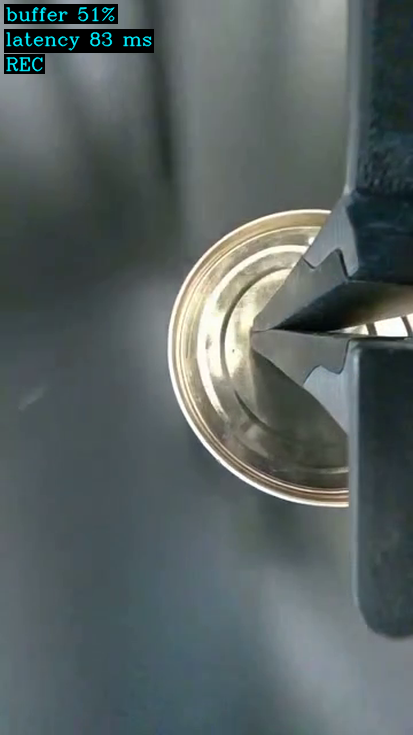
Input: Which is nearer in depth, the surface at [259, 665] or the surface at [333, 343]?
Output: the surface at [333, 343]
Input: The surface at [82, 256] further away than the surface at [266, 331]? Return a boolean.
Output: true
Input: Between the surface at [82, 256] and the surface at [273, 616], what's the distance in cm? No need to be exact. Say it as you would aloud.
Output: fourteen centimetres
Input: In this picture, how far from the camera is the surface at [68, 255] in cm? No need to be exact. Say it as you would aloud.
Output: fourteen centimetres
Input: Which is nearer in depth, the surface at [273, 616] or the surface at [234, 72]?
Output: the surface at [273, 616]
